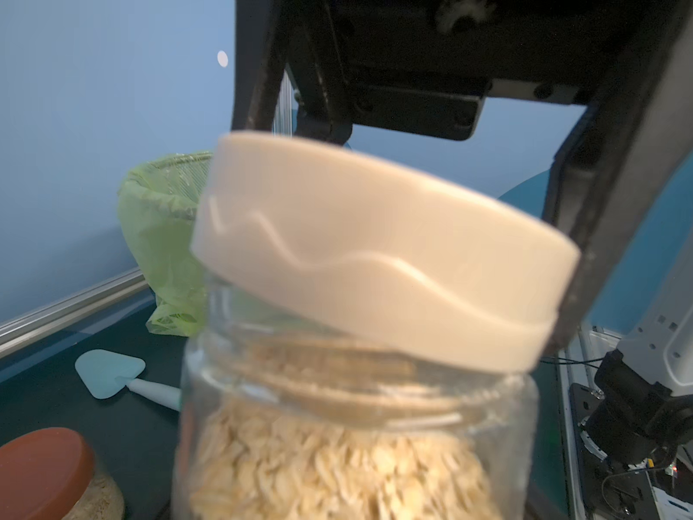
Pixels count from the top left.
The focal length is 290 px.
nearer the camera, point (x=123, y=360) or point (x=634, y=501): Point (x=634, y=501).
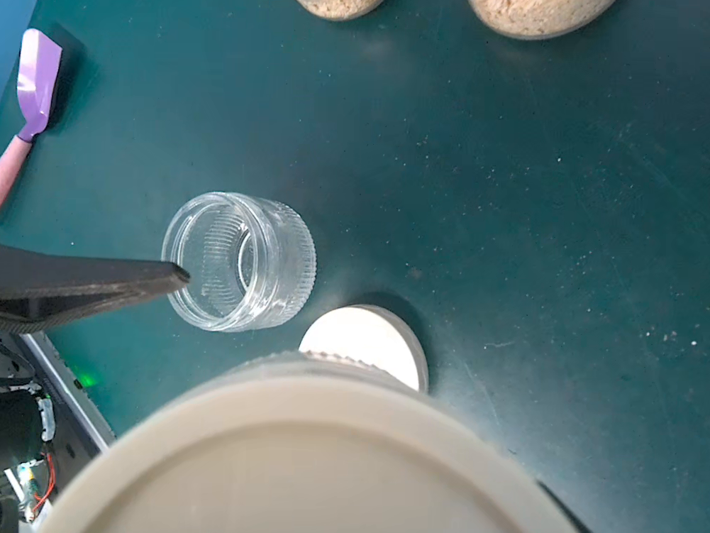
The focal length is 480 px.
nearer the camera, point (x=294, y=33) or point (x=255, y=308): Point (x=255, y=308).
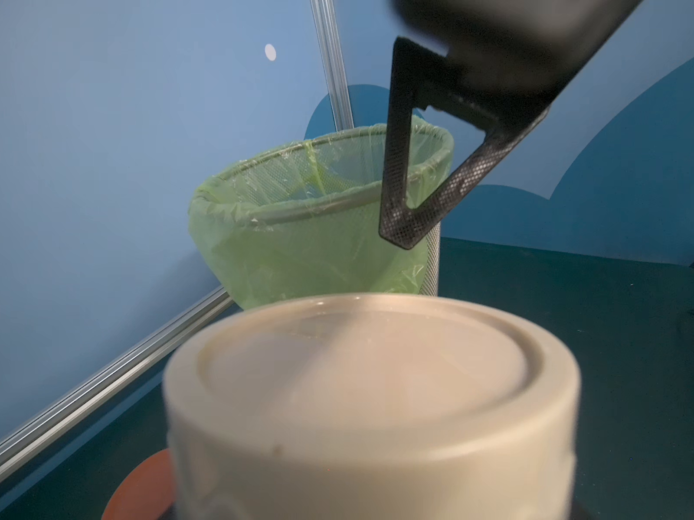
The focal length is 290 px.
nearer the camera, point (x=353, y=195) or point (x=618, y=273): Point (x=353, y=195).
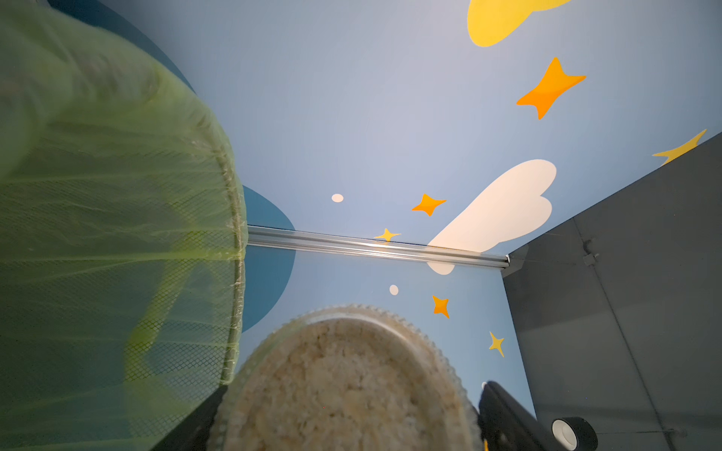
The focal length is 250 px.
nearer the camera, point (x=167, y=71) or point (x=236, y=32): Point (x=167, y=71).
